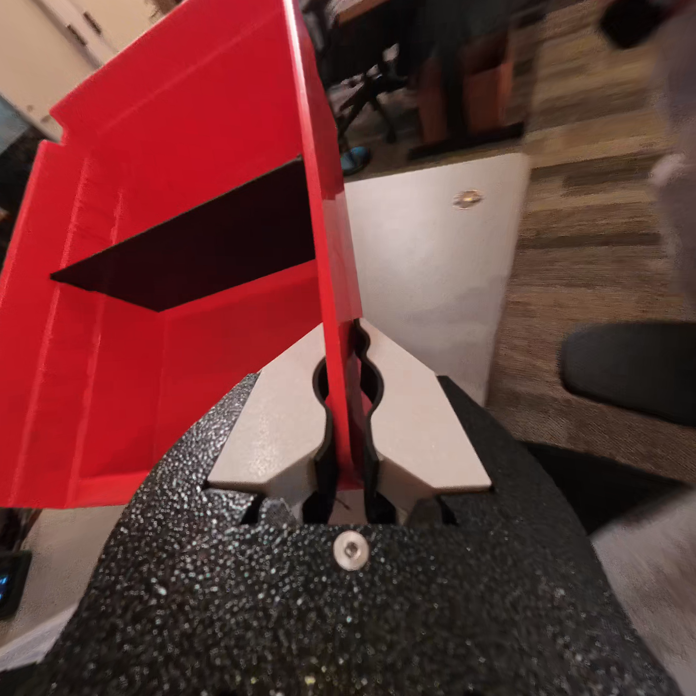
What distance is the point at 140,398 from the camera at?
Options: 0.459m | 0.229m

0.229m

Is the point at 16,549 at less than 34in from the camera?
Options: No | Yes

Yes

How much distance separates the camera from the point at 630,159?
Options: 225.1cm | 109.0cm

109.0cm

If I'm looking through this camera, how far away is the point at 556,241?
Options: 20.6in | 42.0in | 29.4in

42.0in

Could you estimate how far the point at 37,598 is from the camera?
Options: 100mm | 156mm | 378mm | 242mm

378mm

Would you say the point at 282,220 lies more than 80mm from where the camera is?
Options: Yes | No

Yes

